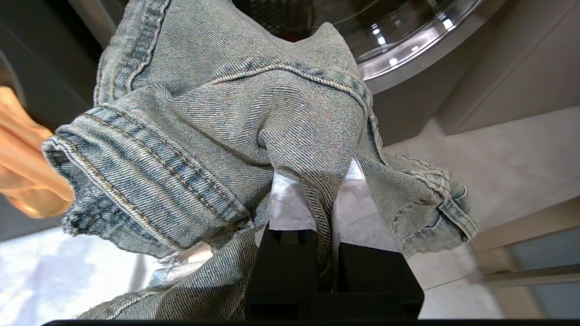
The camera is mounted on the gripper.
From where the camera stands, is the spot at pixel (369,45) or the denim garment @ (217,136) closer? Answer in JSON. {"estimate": "denim garment @ (217,136)"}
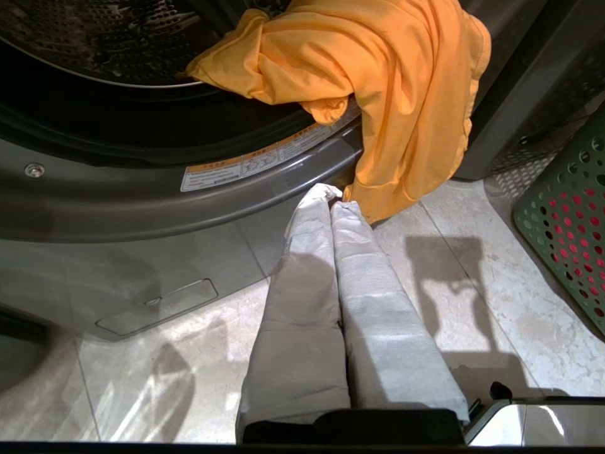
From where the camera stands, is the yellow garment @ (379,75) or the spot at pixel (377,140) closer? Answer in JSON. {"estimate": "yellow garment @ (379,75)"}
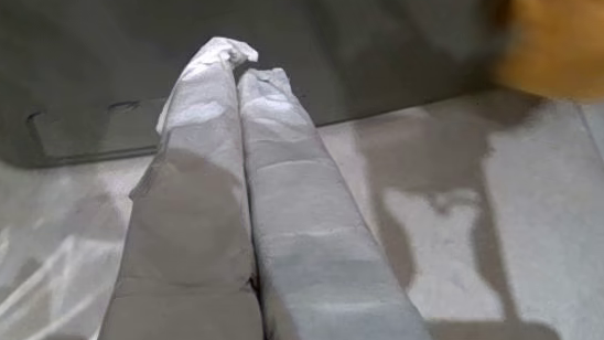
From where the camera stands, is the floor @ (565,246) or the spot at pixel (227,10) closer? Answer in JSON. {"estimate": "spot at pixel (227,10)"}
